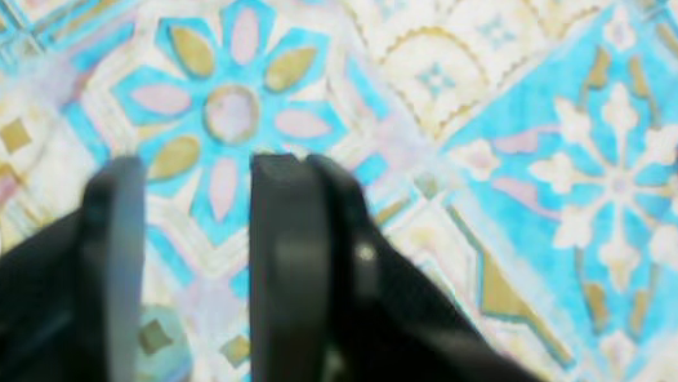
In camera coordinates, point column 518, row 143 has a depth of 9 in.
Measured from the camera, point column 569, row 371 is 9 in away.
Looking at point column 437, row 324 and point column 522, row 340, the one further back is point column 522, row 340.
In camera coordinates, point column 630, row 231 has a depth of 9 in.
The range from the camera to point column 12, row 191 is 7 in.
From point column 630, row 231 to point column 471, row 296 it is 2 in.
Along the camera's viewing axis, point column 471, row 296 is 9 in out.
The estimated distance from point column 437, row 324 to point column 569, row 371 is 6 in.
